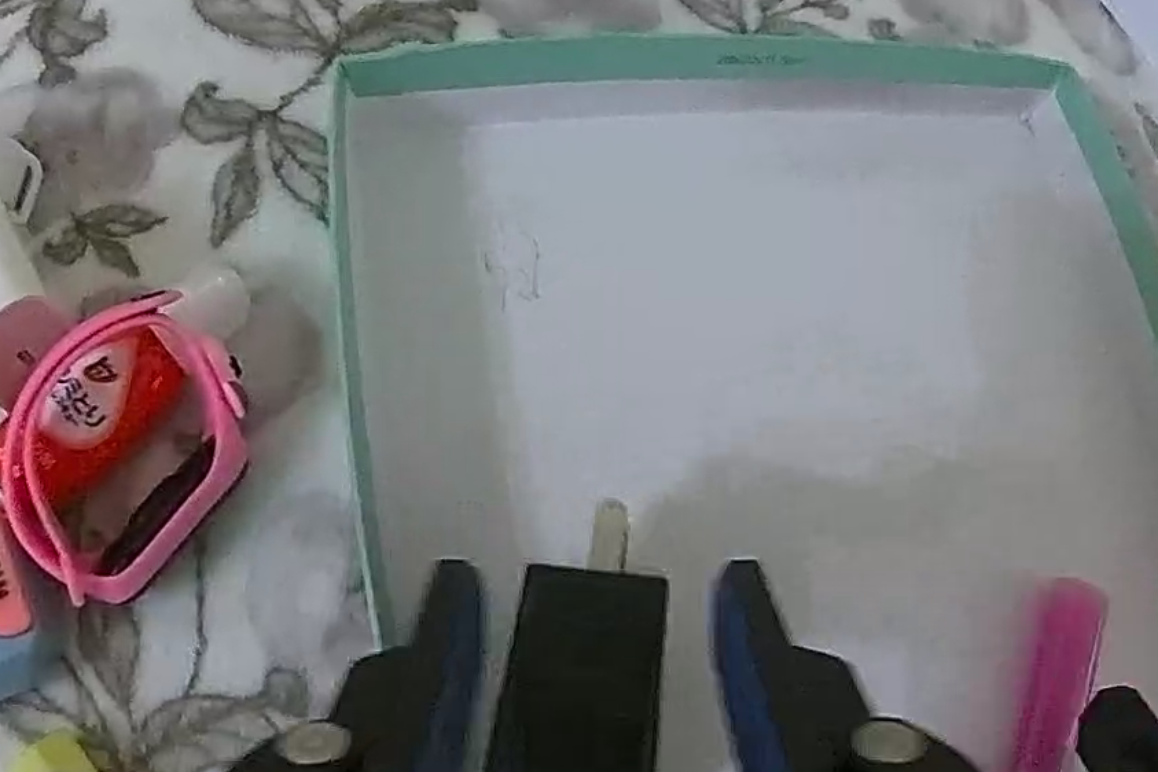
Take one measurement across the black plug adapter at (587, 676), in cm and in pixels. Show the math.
Actual size ~ 2.8 cm
Edge pixels: (506, 665), (661, 687)
Size in pixels = sqrt((661 - 506)**2 + (687 - 665)**2) = 157 px
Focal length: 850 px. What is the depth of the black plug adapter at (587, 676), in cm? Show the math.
Depth = focal length * actual size / size in pixels = 850 * 2.8 / 157 = 15.2 cm
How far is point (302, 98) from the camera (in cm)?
21.7
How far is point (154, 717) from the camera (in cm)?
15.8
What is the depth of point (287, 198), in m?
0.206
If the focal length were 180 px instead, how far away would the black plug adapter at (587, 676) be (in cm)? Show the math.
Depth = focal length * actual size / size in pixels = 180 * 2.8 / 157 = 3.2 cm
